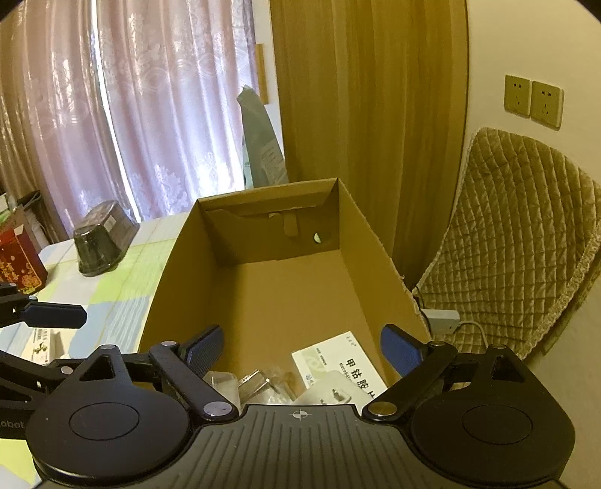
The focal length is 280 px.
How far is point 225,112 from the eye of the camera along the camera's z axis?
121.1 cm

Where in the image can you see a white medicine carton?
(340, 367)

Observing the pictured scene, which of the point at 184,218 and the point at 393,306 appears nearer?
the point at 393,306

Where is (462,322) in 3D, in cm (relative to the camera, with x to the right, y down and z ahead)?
(42.5, 16.3, 63.8)

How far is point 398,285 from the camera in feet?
0.71

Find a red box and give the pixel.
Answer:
[19, 263]

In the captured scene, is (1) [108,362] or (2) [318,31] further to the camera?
(2) [318,31]

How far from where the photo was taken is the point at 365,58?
486mm

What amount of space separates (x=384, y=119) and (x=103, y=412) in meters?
0.69

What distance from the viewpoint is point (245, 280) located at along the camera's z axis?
0.43m

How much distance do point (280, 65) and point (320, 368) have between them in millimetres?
556

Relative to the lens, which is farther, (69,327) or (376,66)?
(376,66)

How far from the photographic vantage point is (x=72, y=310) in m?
0.16

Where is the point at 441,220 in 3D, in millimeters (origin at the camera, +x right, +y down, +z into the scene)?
(443, -126, 799)

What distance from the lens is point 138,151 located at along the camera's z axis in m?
1.24

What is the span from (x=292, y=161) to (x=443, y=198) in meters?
0.47

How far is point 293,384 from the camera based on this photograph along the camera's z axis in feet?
0.94

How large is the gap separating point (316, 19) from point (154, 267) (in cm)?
59.5

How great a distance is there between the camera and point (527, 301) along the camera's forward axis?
0.42 m
